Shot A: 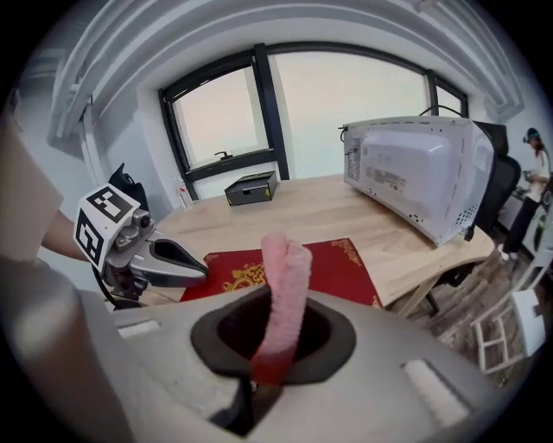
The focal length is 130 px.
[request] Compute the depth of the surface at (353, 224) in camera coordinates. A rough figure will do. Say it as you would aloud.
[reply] Thirty-one centimetres.
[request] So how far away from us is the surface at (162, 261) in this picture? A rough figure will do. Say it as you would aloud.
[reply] Thirteen centimetres.
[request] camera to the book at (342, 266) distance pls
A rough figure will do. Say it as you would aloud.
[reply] Sixteen centimetres.
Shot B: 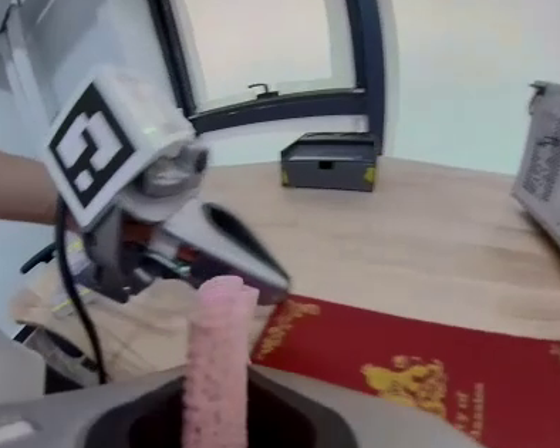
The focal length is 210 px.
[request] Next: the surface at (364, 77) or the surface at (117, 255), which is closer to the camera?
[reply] The surface at (117, 255).
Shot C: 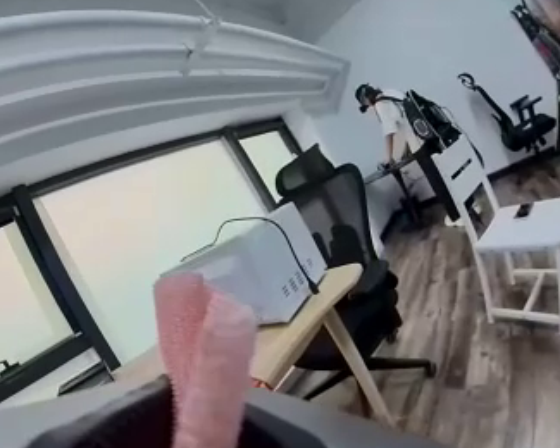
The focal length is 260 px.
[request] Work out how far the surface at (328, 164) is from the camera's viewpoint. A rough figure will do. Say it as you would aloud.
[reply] One hundred twenty-five centimetres.
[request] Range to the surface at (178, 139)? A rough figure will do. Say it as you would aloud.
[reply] One hundred eighty-seven centimetres.
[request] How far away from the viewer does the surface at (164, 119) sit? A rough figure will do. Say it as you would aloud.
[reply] One hundred forty-eight centimetres.
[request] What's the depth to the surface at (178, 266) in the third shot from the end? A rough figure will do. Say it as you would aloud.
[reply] Fourteen centimetres.
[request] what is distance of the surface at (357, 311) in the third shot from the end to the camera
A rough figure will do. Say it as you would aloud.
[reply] Six centimetres.
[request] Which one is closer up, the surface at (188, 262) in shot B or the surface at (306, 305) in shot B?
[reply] The surface at (188, 262) in shot B.
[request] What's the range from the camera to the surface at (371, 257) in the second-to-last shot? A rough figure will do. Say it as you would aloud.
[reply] Twenty-eight centimetres.
